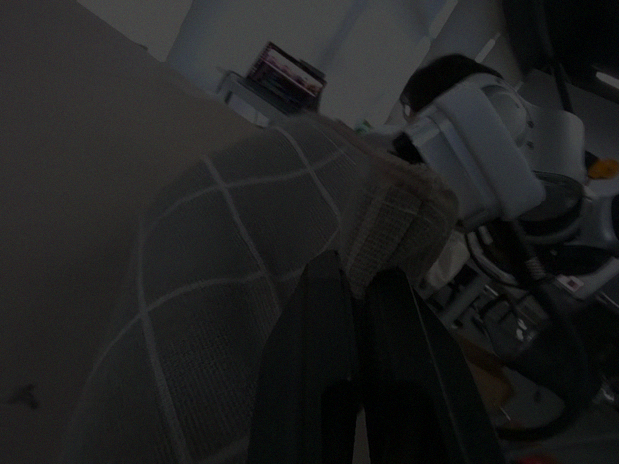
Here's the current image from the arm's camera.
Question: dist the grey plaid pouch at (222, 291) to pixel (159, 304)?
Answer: Approx. 1.9 centimeters.

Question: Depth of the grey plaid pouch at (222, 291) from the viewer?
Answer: Approx. 11.7 centimeters.

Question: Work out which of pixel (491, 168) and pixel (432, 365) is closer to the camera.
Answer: Pixel (432, 365).

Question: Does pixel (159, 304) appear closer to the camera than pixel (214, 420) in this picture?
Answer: No.

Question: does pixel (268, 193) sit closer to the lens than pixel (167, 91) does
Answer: Yes.

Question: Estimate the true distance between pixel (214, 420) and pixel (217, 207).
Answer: Approx. 8.0 centimeters.

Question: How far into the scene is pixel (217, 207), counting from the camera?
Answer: Approx. 14.6 centimeters.

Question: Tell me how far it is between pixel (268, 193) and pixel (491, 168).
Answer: Approx. 8.1 centimeters.

